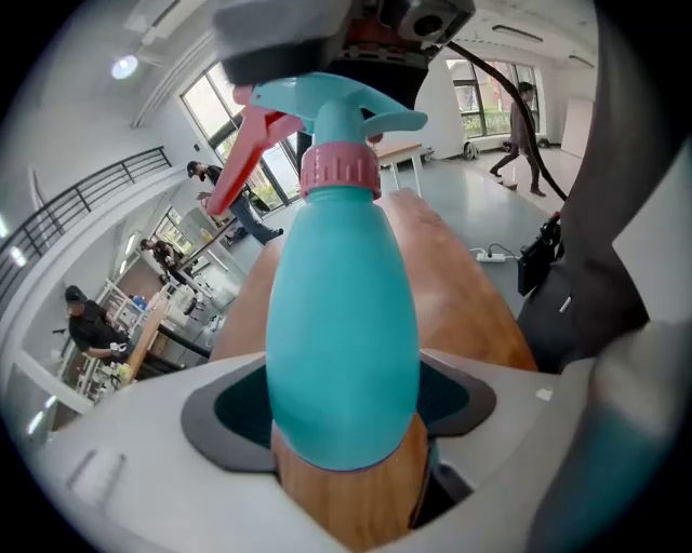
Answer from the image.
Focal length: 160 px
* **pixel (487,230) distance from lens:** 1138 mm.
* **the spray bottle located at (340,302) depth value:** 68 mm.
